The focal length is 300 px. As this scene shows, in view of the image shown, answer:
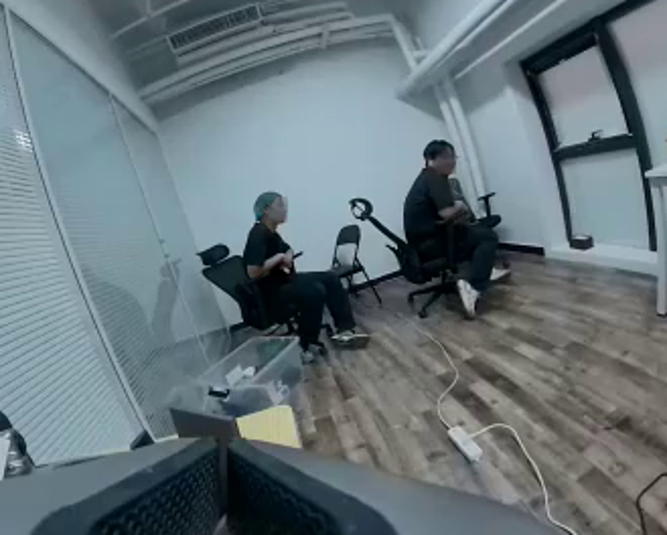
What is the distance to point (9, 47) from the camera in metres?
0.65

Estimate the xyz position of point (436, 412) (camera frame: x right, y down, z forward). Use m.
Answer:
(0.521, 0.669, 1.427)

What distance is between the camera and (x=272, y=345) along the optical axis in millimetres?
2155

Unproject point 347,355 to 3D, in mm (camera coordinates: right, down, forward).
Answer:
(115, 613, 2157)

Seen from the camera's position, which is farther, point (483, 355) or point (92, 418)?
point (483, 355)

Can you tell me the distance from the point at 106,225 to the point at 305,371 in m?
1.55

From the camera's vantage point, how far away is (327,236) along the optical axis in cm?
349.6

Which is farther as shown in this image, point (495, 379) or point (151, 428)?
point (495, 379)

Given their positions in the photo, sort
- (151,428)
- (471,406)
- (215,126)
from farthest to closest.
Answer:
(215,126)
(471,406)
(151,428)

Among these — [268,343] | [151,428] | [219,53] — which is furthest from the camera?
[219,53]

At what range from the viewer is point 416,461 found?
116.8 cm

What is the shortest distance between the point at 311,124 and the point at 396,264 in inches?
72.72

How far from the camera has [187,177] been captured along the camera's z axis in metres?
3.11

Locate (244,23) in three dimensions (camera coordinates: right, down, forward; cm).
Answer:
(-69.1, -241.5, 252.1)

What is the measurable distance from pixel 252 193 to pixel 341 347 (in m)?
1.97

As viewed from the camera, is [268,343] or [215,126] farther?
[215,126]

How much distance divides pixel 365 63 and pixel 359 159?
1.22 meters

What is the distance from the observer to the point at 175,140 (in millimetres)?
3069

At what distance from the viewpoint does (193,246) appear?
2916 millimetres

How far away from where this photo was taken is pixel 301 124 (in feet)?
11.07

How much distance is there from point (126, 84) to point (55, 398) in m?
2.93

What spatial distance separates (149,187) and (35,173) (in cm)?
138.9

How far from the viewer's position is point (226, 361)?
1889mm
